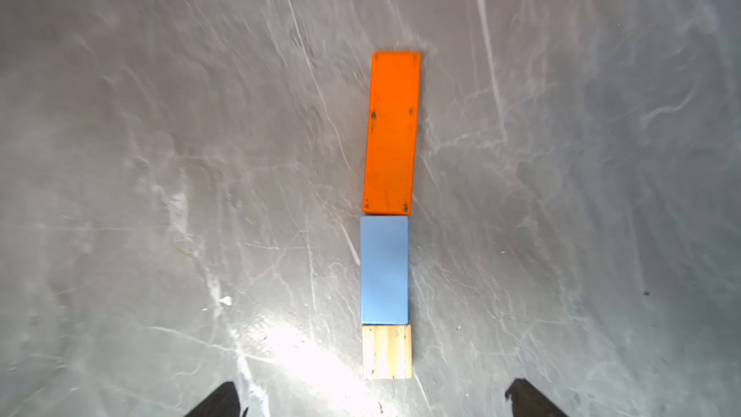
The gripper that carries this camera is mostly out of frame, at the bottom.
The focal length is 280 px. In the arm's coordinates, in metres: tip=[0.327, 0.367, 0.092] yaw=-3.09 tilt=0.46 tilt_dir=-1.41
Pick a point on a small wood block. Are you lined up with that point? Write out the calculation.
Small wood block: pixel (385, 340)
Spot straight below the gripper: (384, 330)
Error right in the image ≈ 0.001 m
Error up in the image ≈ -0.006 m
Image right, in the arm's axes = (cos(yaw), sin(yaw)) = (cos(-3.09), sin(-3.09)) = (-0.999, -0.052)
Image up, in the arm's axes = (-sin(yaw), cos(yaw)) = (0.052, -0.999)
Move = error right × image right + error up × image up = 0.001 × (-0.999, -0.052) + (-0.006) × (0.052, -0.999) = (-0.001, 0.006) m
Target = tip + move = (0.327, 0.367) + (-0.001, 0.006) = (0.326, 0.373) m
Length of the move = √((-0.001)² + 0.006²) = 0.006 m
Lined up (within 0.02 m)? 0.006 < 0.02, so yes
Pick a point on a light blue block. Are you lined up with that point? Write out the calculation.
Light blue block: pixel (382, 229)
Spot straight below the gripper: (384, 330)
Error right in the image ≈ -0.001 m
Error up in the image ≈ 0.056 m
Image right, in the arm's axes = (cos(yaw), sin(yaw)) = (cos(-3.09), sin(-3.09)) = (-0.999, -0.052)
Image up, in the arm's axes = (-sin(yaw), cos(yaw)) = (0.052, -0.999)
Move = error right × image right + error up × image up = -0.001 × (-0.999, -0.052) + 0.056 × (0.052, -0.999) = (0.004, -0.056) m
Target = tip + move = (0.327, 0.367) + (0.004, -0.056) = (0.331, 0.311) m
Length of the move = √(0.004² + (-0.056)²) = 0.056 m
Lined up (within 0.02 m)? 0.056 ≥ 0.02, so no
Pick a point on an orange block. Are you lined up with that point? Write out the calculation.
Orange block: pixel (396, 67)
Spot straight below the gripper: (384, 330)
Error right in the image ≈ 0.006 m
Error up in the image ≈ 0.144 m
Image right, in the arm's axes = (cos(yaw), sin(yaw)) = (cos(-3.09), sin(-3.09)) = (-0.999, -0.052)
Image up, in the arm's axes = (-sin(yaw), cos(yaw)) = (0.052, -0.999)
Move = error right × image right + error up × image up = 0.006 × (-0.999, -0.052) + 0.144 × (0.052, -0.999) = (0.001, -0.144) m
Target = tip + move = (0.327, 0.367) + (0.001, -0.144) = (0.328, 0.223) m
Length of the move = √(0.001² + (-0.144)²) = 0.144 m
Lined up (within 0.02 m)? 0.144 ≥ 0.02, so no
